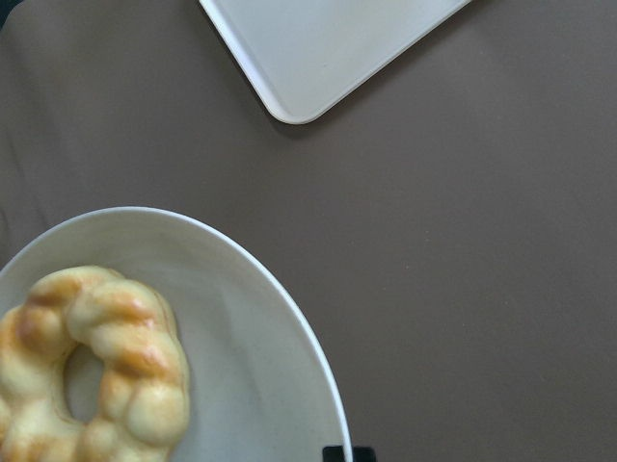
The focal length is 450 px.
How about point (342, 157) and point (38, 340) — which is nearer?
point (38, 340)

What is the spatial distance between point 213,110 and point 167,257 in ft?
0.90

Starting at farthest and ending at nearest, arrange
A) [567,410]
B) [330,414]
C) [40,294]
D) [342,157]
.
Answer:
1. [342,157]
2. [567,410]
3. [40,294]
4. [330,414]

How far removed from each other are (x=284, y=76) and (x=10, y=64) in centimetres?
35.4

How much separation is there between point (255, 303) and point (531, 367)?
0.799 feet

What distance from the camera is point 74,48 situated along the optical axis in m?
0.49

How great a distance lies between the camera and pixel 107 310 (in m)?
0.17

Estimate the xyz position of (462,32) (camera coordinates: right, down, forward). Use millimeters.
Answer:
(122, -159, 357)

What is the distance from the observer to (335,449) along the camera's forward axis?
0.15 metres

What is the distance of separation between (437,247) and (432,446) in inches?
5.94

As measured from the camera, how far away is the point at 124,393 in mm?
167

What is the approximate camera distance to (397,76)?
0.37 m

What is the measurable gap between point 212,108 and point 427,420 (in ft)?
1.09

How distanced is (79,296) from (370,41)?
312 mm

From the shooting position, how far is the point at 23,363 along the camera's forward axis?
179 mm

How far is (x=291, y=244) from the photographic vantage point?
0.39m

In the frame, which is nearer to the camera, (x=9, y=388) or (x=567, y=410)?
(x=9, y=388)

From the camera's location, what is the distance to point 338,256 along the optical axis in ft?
1.23

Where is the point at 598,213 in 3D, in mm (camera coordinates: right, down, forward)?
(205, -12, 316)

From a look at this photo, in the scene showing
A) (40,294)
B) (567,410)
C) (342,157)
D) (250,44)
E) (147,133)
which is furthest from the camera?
(147,133)

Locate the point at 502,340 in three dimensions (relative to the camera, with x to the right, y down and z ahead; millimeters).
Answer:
(142, 82, 329)

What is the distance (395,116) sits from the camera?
36.9 cm
